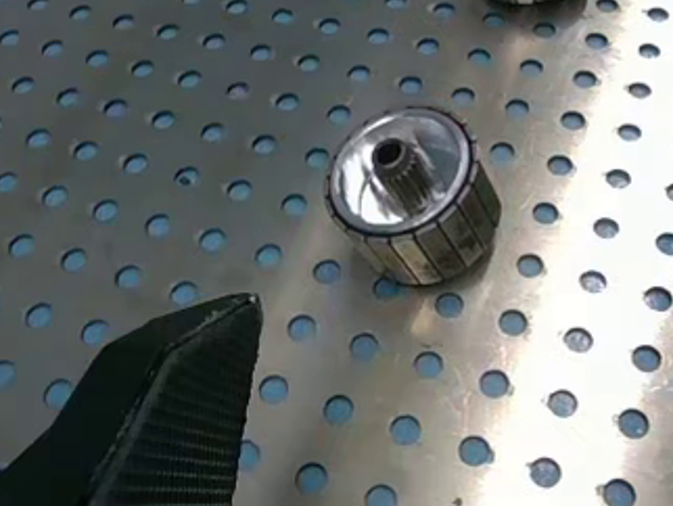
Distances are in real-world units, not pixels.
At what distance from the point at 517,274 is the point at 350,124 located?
63 millimetres

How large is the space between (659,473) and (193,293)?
0.113m

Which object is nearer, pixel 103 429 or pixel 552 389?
pixel 103 429

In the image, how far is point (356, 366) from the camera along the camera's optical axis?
187 millimetres

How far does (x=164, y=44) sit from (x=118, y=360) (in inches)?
7.06

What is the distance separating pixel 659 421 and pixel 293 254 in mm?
93

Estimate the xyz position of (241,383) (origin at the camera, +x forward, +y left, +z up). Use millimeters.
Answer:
(104, 11, -16)

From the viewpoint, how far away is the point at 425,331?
189 millimetres

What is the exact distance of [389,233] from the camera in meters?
0.178

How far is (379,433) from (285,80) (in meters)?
0.105

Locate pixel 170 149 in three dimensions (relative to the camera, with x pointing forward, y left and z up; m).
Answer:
(0.226, 0.044, 0.028)

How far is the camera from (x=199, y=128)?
0.749 feet

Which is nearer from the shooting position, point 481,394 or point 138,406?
point 138,406

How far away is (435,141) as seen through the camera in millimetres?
184

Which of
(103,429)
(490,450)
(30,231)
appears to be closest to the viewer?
(103,429)

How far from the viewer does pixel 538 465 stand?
0.558ft

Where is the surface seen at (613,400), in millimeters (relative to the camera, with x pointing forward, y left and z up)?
(174, -60, -32)

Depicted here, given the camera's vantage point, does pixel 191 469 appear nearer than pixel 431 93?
Yes

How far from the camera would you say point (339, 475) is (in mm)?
175

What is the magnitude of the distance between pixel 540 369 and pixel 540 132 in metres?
0.066

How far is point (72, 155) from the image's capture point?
9.03 inches

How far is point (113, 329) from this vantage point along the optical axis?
7.90 inches

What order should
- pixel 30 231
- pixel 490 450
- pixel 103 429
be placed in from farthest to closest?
1. pixel 30 231
2. pixel 490 450
3. pixel 103 429
